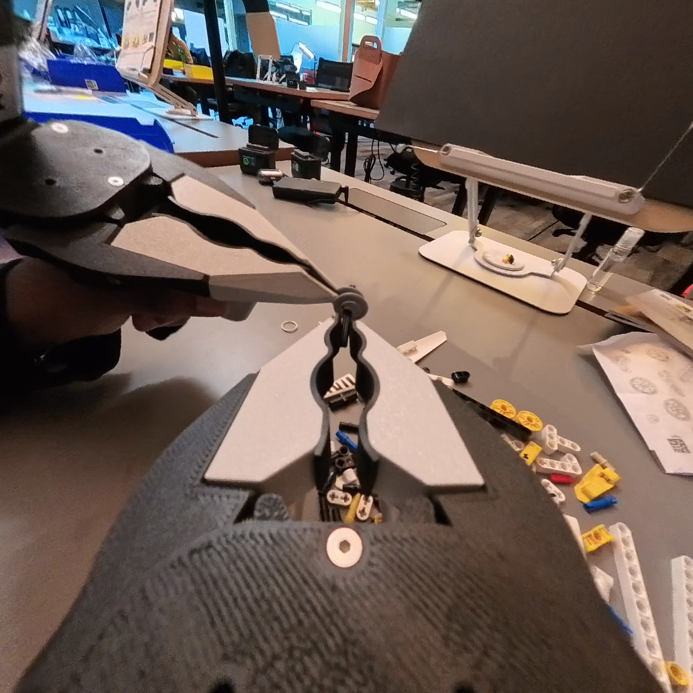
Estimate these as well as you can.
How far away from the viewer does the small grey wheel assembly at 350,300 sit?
14.7 cm or so.

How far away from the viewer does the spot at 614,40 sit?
26.7 cm or so.

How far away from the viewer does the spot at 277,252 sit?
15.5 cm or so.

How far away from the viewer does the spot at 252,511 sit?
6.0 cm or so.

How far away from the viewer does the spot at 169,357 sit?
25.2 cm or so.

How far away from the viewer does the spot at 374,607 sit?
4.3 cm or so.

